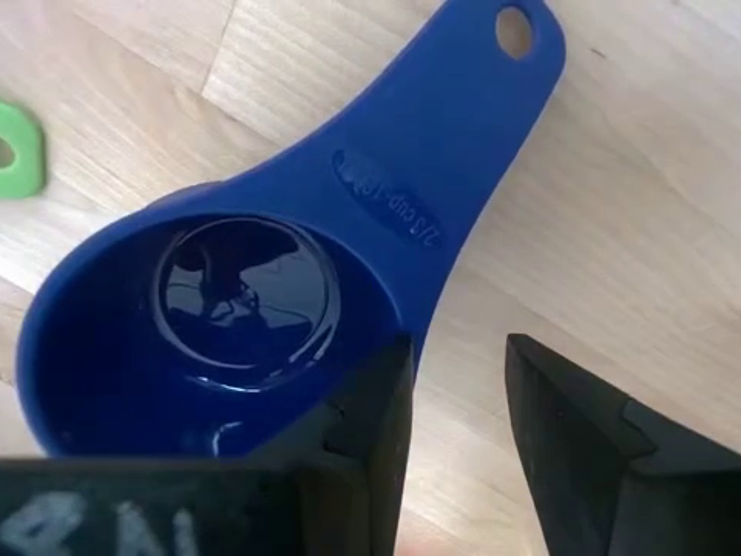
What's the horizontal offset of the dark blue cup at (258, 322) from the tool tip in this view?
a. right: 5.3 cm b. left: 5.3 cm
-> b
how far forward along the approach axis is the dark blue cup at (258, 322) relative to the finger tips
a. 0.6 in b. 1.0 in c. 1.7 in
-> b
